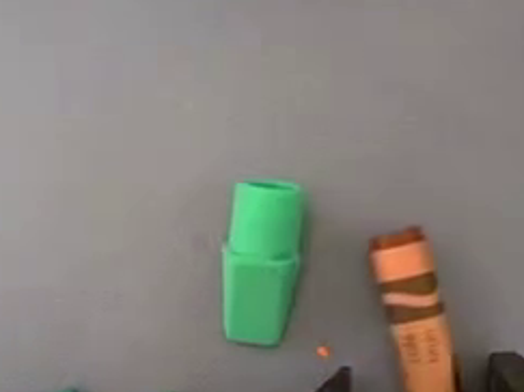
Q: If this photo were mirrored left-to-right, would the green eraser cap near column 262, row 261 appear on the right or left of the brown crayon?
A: right
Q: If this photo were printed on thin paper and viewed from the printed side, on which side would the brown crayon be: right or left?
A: right
